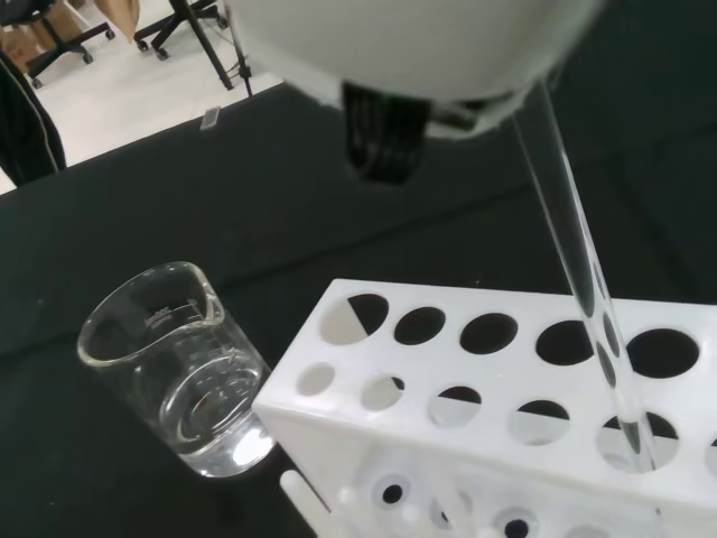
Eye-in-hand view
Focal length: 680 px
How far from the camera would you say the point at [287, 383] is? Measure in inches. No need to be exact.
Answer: about 11 in
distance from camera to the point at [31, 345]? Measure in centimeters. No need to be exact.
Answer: about 54 cm
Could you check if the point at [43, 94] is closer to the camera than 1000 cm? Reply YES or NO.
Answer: YES
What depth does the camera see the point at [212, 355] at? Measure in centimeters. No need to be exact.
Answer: about 34 cm
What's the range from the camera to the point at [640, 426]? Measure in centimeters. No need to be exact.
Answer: about 20 cm
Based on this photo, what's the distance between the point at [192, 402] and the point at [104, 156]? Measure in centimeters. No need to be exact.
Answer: about 54 cm
